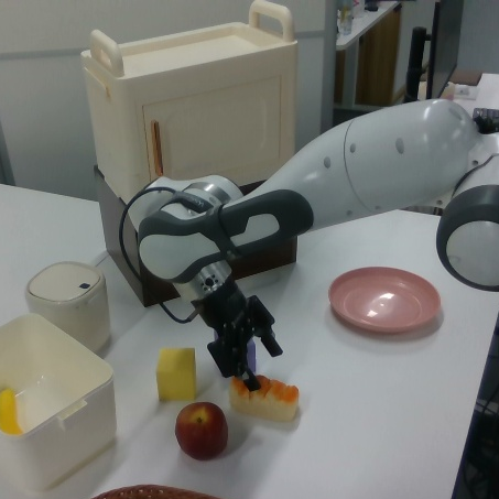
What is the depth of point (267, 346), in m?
1.088
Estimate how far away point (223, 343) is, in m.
0.983
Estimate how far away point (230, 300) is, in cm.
99.8
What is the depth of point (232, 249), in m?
0.805
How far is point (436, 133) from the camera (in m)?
0.654
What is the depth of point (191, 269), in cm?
85.4
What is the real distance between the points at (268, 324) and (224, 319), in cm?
11.7
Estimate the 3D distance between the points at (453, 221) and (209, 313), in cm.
44.4
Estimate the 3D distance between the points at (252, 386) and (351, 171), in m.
0.414
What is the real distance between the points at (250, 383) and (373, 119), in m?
0.457
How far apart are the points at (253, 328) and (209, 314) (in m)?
0.089
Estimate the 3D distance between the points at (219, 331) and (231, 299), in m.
0.053
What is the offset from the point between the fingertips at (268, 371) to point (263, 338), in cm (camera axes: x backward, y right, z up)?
-3.0, -0.3, 4.9
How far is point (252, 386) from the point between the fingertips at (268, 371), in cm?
5.8
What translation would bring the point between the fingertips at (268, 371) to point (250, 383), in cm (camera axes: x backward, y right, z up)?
4.8, -3.4, -1.0
